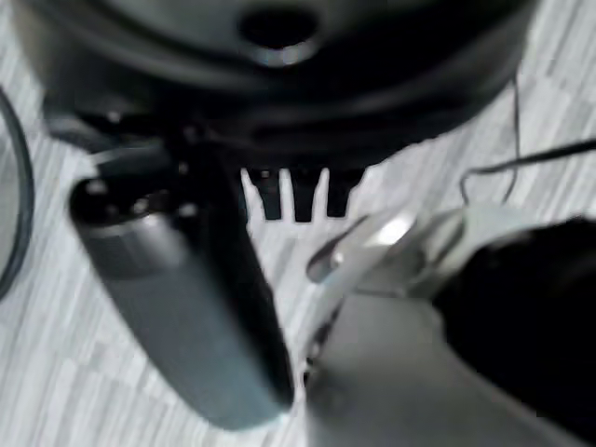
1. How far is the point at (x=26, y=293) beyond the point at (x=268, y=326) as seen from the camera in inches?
20.6 inches.
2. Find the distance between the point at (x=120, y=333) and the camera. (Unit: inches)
23.8 inches.
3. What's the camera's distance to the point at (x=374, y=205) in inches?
22.4 inches.
